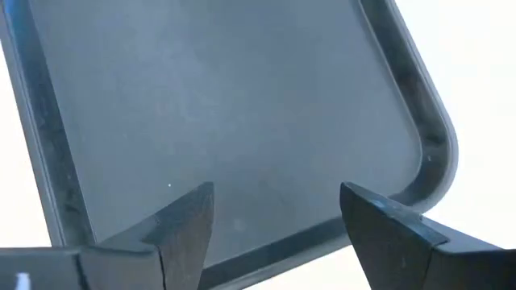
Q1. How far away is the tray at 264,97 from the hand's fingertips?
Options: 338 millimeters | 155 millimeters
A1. 155 millimeters

